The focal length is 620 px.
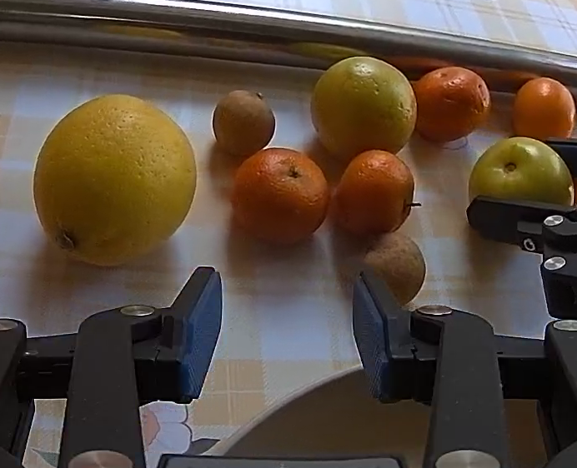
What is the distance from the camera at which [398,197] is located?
0.795ft

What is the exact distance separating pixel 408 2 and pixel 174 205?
0.244 m

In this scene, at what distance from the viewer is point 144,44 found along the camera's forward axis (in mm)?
276

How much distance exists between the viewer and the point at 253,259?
243mm

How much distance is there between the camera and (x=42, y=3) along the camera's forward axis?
0.843 ft

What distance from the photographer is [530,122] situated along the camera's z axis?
30.4cm

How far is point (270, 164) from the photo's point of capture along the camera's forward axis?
231 millimetres

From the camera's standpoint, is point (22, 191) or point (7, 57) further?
point (7, 57)

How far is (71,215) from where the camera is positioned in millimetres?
188

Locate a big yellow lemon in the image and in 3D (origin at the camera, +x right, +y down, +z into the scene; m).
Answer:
(114, 179), at (-0.054, -0.016, 0.189)

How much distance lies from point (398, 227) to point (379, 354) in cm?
16.4

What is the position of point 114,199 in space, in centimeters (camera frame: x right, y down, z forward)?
(-5.4, -1.0, 18.9)

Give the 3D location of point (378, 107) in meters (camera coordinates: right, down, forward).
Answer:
(0.037, -0.052, 0.254)

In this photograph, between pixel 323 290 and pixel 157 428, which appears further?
pixel 323 290

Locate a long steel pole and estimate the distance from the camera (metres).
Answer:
(129, 19), 0.268 metres

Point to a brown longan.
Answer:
(396, 266)

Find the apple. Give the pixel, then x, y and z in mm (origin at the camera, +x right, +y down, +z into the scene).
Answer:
(521, 169), at (98, -25, 250)

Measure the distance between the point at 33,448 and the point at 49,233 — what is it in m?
0.071

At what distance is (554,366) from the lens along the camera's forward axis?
89 mm

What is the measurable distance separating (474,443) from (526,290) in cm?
21.4
